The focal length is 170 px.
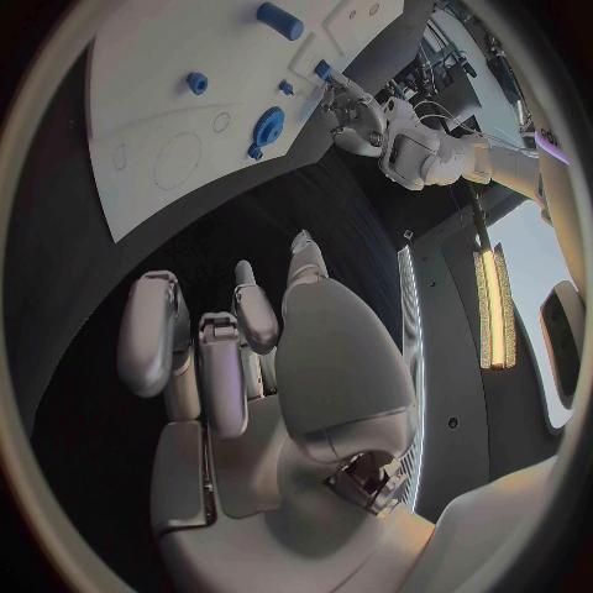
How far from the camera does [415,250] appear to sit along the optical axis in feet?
7.21

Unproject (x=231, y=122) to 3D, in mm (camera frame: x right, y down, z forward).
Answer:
(-76, -174, 158)

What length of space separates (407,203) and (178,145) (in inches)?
117.29

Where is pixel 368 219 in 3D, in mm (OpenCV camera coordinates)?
(1097, -878, 2144)

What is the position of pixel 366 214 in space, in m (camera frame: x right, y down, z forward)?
(1.058, -0.931, 2.132)

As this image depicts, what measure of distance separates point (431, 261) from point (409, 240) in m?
0.74

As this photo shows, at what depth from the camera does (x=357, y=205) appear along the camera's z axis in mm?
2003

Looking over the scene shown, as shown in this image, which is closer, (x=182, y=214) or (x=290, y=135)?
(x=182, y=214)

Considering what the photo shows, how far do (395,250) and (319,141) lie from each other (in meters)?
2.75

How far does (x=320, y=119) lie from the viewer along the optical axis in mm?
340

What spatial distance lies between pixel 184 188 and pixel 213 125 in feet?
0.26

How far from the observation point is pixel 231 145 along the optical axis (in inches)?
7.59

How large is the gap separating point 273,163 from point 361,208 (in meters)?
2.08

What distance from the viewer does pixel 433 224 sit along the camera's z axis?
2044 millimetres

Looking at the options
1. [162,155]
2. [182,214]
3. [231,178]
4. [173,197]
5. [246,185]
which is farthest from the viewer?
[246,185]

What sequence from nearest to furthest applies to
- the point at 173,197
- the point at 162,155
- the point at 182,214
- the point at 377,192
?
1. the point at 162,155
2. the point at 173,197
3. the point at 182,214
4. the point at 377,192

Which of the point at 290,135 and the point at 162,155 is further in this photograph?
the point at 290,135

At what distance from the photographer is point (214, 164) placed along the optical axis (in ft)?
0.65

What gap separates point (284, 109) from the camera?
21.3 cm

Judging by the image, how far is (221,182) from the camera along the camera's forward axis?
0.872 feet

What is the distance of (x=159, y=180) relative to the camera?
0.437 feet

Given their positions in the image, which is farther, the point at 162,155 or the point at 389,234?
the point at 389,234

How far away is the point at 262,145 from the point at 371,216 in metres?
2.51
